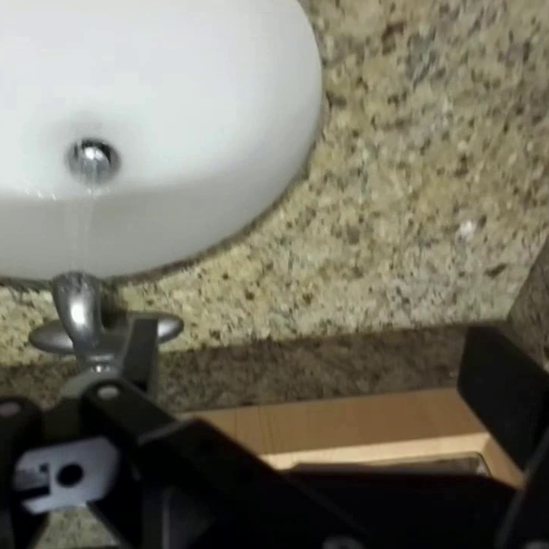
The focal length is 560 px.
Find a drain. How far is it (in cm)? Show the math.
Position in the image: (93, 160)
Opposite edges: (72, 146), (113, 175)
Size in pixels = √((113 − 72)² + (175 − 146)²) = 50 px
True size ≈ 3.8 cm
Distance from the camera = focal length × true size ÷ size in pixels = 560 × 3.8 ÷ 50 = 42.6 cm
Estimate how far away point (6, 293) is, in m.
0.534
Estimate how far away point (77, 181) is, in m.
0.455
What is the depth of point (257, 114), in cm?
42.1
